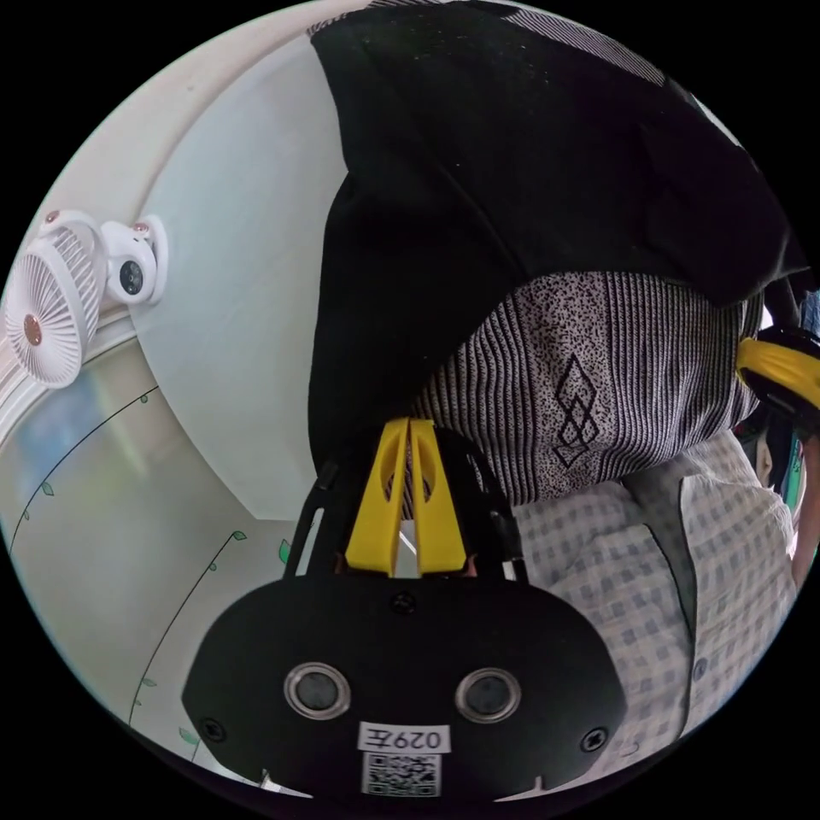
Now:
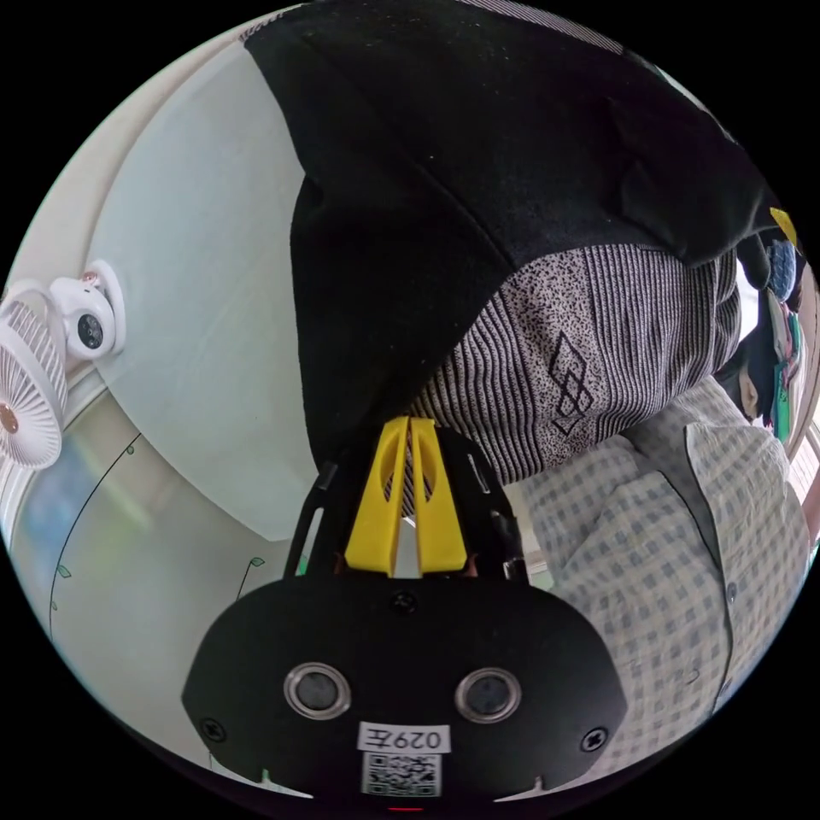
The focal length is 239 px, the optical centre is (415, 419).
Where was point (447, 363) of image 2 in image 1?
[449, 364]
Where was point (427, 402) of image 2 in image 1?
[427, 404]
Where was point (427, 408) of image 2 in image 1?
[426, 410]
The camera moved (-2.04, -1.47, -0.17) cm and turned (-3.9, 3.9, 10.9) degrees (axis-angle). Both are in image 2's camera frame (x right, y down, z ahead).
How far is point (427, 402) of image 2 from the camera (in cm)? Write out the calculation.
Match in image 1: (427, 404)
Lens distortion: small
Without the rotation = (427, 404) rotated by (3.9, -3.9, -10.9) degrees = (406, 387)
Parallax in x = 406 - 427 = -21 px
Pixels from centre = 406 - 415 = -9 px
Depth = (focal length * move right - pixels from centre * move ahead) / parallax = (239 * (-2.04) - (-9) * (-0.17)) / (-21) = (-487.56 - 1.53) / (-21) = -489.09 / (-21) = 23.3 cm
